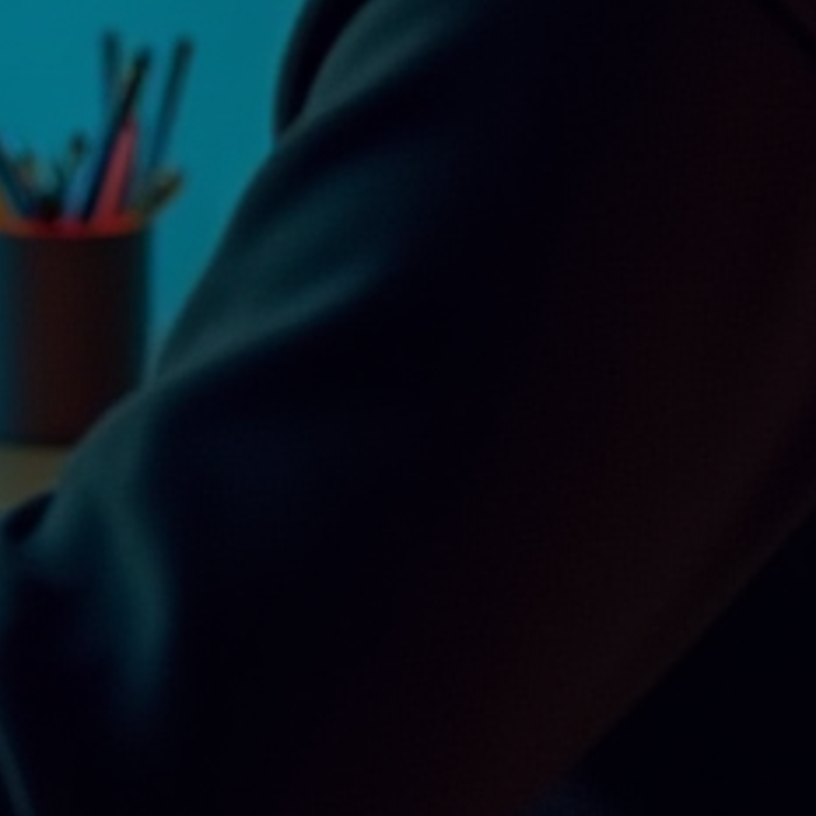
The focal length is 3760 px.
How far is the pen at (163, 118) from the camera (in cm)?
205.5
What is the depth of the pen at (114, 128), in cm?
197.9
